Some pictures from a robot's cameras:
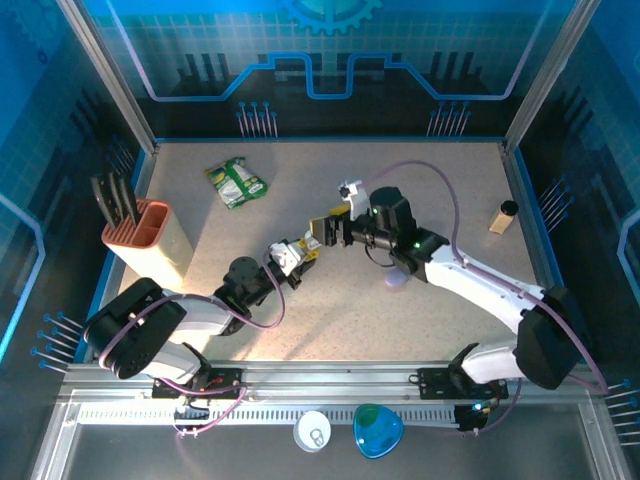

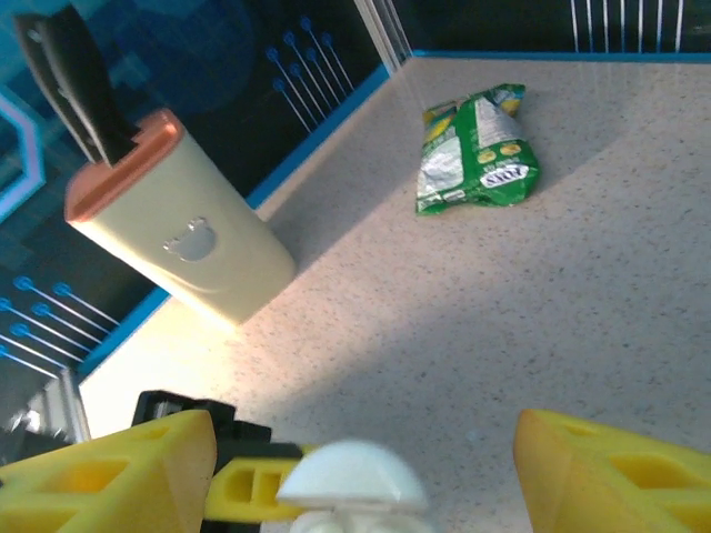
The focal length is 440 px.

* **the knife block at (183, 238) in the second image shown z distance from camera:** 41.6 cm
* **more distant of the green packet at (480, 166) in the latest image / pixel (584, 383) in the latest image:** the green packet at (480, 166) in the latest image
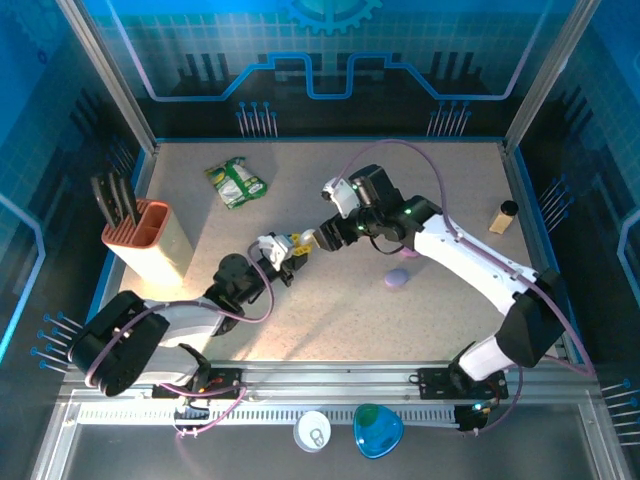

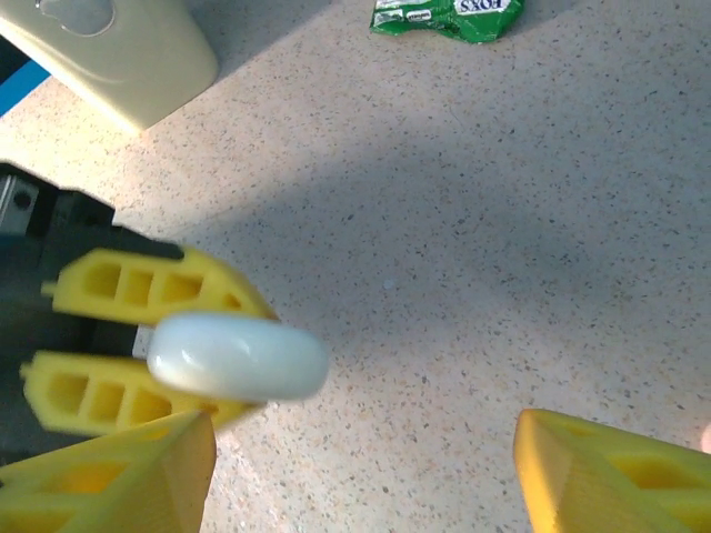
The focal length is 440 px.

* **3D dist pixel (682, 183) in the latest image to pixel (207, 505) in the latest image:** 39.7 cm
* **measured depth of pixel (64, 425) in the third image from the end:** 54.4 cm
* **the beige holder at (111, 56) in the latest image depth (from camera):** 35.4 cm
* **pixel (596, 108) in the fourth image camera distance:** 32.6 cm
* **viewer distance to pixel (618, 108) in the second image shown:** 43.5 cm
